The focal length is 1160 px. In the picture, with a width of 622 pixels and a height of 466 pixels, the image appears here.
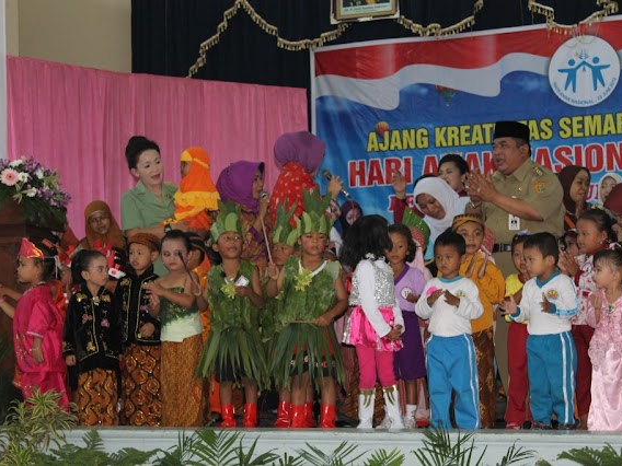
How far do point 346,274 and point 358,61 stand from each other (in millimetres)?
4211

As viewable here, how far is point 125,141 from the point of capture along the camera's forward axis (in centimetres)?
972

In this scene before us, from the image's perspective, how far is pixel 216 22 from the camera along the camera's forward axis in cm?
1043

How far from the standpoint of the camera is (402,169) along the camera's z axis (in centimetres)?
983

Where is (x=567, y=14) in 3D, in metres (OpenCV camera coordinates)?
(2.05, -1.75, 9.30)

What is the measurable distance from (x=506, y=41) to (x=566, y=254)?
12.4 ft

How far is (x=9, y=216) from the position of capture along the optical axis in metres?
6.65

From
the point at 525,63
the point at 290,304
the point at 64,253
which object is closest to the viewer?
the point at 290,304

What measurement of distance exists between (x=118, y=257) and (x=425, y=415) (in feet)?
6.34

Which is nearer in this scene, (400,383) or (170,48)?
(400,383)

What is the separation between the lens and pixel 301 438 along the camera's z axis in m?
5.14

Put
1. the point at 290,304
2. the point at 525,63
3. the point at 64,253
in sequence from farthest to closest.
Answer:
1. the point at 525,63
2. the point at 64,253
3. the point at 290,304

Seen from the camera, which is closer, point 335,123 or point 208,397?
point 208,397

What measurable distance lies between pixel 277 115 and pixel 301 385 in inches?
181

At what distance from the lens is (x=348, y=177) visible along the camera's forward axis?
32.6ft

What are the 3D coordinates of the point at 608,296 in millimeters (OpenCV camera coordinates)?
(1419, 306, 5557)

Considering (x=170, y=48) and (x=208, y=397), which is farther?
(x=170, y=48)

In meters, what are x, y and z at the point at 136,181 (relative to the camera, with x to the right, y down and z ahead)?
(-1.47, -0.44, 9.83)

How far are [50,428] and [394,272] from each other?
1926 mm

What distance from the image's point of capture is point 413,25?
9.61m

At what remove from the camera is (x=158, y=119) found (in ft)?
32.4

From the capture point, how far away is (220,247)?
597 centimetres

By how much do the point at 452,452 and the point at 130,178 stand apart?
5.86m
